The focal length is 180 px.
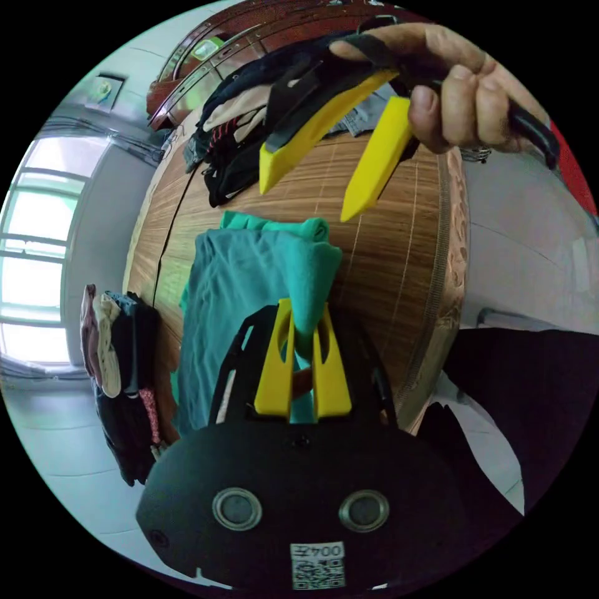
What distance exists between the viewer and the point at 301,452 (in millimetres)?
43

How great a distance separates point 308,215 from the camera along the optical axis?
0.15m

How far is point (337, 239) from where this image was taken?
0.14 metres
